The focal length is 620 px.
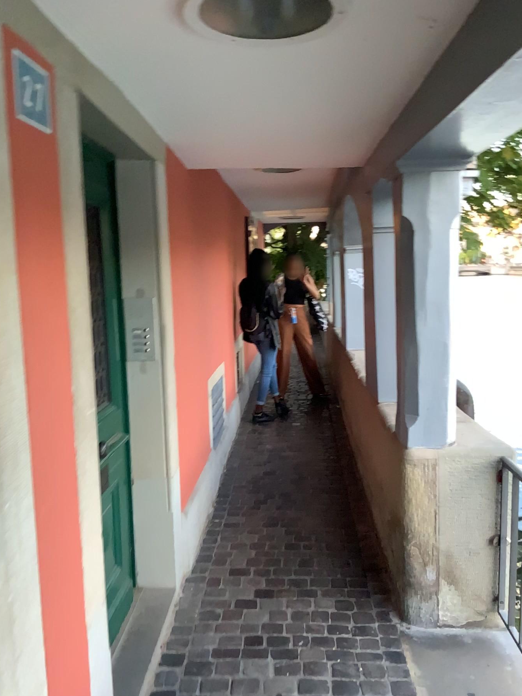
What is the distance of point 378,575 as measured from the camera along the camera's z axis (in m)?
2.99

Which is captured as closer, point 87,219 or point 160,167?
point 87,219

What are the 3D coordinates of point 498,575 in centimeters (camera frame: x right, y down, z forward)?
(96, 92, 250)

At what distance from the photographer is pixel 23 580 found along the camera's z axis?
1.25 meters

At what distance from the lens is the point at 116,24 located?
1.45 m

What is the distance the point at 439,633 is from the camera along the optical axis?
252 cm

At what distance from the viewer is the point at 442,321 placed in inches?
97.3

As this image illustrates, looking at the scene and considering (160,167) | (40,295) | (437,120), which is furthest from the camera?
(160,167)

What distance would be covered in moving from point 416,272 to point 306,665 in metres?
1.57

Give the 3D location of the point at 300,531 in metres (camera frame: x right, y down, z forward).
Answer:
(0.22, 1.04, 3.52)

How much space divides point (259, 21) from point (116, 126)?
0.79 meters

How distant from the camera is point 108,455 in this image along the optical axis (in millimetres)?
2569

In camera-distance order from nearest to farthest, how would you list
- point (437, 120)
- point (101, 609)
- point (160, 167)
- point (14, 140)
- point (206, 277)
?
point (14, 140) < point (437, 120) < point (101, 609) < point (160, 167) < point (206, 277)

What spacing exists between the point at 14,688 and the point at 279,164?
2612mm

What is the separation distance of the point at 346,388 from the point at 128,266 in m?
1.92

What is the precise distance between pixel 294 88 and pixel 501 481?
5.53ft

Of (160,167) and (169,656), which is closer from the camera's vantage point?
(169,656)

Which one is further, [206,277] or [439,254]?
[206,277]

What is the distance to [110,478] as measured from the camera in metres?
2.62

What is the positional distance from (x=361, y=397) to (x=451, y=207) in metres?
1.71

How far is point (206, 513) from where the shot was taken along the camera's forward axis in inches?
148

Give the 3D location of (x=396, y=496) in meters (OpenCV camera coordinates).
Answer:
(0.56, 0.61, 2.56)

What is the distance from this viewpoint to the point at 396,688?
7.25 feet
